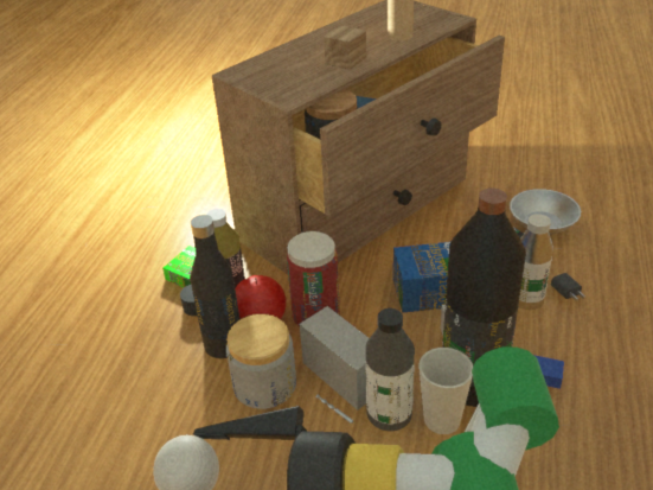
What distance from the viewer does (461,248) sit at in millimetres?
870

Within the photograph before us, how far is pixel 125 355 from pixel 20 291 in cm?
26.1

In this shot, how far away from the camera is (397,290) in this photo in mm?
1165

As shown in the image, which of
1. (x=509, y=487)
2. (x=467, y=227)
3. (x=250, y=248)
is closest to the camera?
(x=509, y=487)

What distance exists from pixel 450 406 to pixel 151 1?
179.5cm

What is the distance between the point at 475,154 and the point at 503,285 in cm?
66.0

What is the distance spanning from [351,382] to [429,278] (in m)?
0.217

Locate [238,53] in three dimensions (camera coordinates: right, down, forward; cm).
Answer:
(-23.2, -50.5, 192.0)

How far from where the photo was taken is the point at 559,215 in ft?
4.283

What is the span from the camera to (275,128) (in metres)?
1.044

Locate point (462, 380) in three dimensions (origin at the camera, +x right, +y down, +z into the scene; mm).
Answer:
(171, 170, 954)

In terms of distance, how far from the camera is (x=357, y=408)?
3.285 ft

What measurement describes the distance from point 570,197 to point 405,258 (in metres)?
0.355

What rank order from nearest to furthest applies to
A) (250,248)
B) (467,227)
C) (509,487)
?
(509,487), (467,227), (250,248)

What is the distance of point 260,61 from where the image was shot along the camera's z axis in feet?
3.734

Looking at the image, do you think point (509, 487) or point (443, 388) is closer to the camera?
point (509, 487)

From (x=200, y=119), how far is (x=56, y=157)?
0.329 meters

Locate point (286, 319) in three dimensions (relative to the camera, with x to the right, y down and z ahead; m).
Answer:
(-0.063, 0.115, 1.142)

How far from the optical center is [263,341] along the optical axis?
0.970m

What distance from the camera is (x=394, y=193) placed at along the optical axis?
1248 mm

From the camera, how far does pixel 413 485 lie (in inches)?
26.23

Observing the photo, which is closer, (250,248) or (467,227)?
(467,227)
